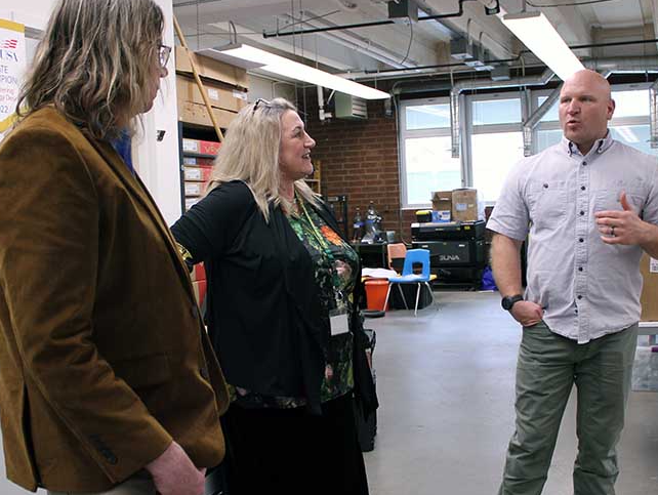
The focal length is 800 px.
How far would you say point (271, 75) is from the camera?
12.0m

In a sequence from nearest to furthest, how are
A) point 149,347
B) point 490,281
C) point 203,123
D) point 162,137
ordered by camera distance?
point 149,347, point 162,137, point 203,123, point 490,281

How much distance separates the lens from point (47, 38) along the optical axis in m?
1.21

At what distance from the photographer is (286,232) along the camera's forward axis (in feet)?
7.08

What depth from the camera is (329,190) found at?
13.2 metres

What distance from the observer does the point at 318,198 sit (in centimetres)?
244

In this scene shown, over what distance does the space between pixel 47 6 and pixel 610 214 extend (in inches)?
101

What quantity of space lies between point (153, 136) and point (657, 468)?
2.89 meters

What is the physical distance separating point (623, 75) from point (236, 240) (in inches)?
430

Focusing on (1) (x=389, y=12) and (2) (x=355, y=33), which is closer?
(1) (x=389, y=12)

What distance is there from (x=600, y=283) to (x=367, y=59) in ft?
32.2

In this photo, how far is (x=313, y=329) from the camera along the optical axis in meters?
2.10

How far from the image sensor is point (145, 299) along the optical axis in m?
1.19

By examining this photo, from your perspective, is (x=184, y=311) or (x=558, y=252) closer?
(x=184, y=311)

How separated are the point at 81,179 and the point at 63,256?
11cm

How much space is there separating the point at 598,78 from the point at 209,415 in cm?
174

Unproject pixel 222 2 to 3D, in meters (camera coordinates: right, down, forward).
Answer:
(-0.97, -2.24, 7.50)

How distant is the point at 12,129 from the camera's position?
115cm

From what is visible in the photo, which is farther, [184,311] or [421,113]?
[421,113]

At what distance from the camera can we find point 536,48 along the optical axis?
7.28m

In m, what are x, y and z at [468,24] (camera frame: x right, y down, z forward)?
(1.61, -2.57, 9.28)

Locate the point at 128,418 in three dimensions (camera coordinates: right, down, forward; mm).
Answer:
(-277, 237, 1118)

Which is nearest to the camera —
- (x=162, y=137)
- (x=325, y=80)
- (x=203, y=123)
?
(x=162, y=137)
